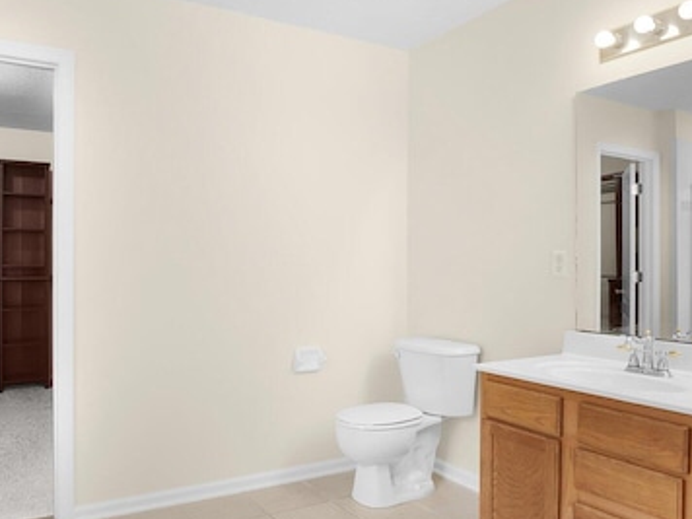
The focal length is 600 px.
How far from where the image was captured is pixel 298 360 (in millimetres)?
3281

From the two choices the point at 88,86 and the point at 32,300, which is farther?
the point at 32,300

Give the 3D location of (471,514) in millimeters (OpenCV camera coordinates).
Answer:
(586, 1214, 2887)

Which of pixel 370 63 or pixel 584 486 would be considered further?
pixel 370 63

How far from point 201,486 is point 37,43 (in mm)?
2252

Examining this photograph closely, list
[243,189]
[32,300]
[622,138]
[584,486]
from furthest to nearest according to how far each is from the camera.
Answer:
[32,300] > [243,189] > [622,138] > [584,486]

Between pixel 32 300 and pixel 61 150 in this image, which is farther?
pixel 32 300

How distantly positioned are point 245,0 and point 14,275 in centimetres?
375

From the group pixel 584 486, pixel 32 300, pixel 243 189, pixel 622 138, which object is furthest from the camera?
pixel 32 300

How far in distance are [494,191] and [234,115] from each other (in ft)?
4.60

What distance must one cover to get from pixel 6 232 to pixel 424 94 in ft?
13.3

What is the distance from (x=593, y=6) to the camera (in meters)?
2.68

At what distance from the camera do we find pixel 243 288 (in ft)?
10.2

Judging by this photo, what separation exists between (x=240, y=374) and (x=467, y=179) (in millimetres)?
1599

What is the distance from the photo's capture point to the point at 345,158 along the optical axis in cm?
347

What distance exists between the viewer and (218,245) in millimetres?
3042

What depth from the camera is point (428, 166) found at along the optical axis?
11.6 ft

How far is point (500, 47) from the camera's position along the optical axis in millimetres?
3106

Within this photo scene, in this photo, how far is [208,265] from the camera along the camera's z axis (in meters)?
3.01

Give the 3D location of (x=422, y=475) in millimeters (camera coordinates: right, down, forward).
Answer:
(387, 1121, 3127)

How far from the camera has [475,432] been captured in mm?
3182

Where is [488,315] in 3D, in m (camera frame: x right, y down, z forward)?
(0.72, 0.29, 3.14)

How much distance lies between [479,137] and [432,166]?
37 cm
